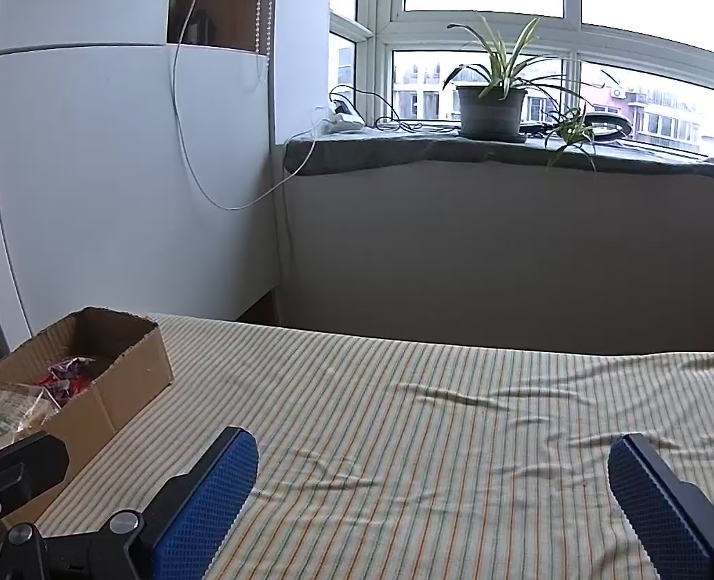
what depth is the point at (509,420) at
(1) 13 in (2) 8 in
1
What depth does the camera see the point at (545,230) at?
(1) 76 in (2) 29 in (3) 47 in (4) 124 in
2
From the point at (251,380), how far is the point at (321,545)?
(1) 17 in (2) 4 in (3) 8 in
3
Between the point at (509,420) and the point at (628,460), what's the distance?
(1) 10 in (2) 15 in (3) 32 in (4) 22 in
1
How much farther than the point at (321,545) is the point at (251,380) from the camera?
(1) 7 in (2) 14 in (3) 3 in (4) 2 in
1
